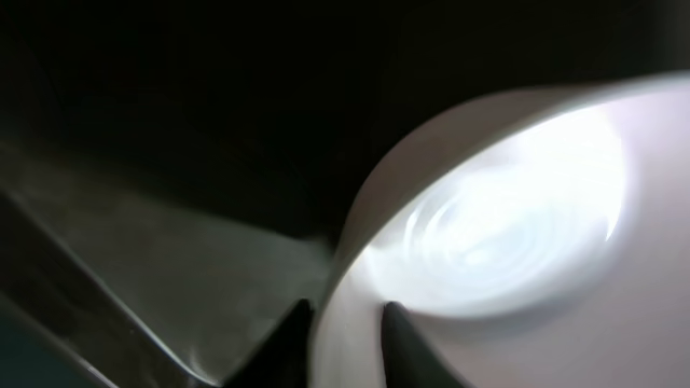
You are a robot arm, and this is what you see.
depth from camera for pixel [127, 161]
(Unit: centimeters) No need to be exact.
10

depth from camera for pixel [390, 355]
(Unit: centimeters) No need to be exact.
7

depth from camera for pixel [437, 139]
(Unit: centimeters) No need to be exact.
10

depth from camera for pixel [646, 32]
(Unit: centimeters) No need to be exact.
9

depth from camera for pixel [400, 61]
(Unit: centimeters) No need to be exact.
9

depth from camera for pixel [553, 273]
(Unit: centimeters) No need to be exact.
12

